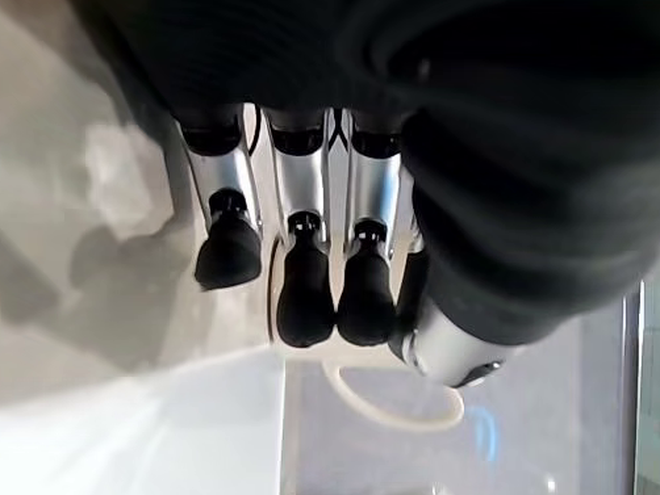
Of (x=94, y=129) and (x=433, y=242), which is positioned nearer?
(x=433, y=242)

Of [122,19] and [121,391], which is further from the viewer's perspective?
[121,391]

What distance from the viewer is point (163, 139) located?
0.144 meters

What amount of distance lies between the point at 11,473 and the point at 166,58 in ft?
0.315

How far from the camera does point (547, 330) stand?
82 mm

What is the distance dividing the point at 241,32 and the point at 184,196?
94mm

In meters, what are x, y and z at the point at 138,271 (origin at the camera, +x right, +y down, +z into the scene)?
(-0.059, 0.008, 0.128)

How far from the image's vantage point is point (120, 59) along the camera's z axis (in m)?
0.122

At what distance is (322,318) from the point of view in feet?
0.410

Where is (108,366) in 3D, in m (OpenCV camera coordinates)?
(-0.064, 0.035, 0.118)

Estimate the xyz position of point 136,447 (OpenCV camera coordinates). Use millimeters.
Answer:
(-64, 66, 132)

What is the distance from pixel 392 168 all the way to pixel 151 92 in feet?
0.263

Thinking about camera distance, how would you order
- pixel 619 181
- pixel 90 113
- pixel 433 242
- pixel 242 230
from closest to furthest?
pixel 619 181 → pixel 433 242 → pixel 90 113 → pixel 242 230

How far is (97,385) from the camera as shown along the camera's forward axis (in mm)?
114

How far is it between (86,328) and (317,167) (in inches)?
3.39

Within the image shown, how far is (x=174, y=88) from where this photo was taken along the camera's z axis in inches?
3.85

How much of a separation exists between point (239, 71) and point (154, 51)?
1.7 cm

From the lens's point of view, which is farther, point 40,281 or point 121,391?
point 121,391

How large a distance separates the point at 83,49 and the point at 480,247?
0.306 ft

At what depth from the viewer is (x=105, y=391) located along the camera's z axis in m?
0.117

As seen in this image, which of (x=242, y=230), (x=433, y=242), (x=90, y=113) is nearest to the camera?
(x=433, y=242)

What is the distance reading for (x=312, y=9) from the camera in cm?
6.8

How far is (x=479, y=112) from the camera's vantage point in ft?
0.189
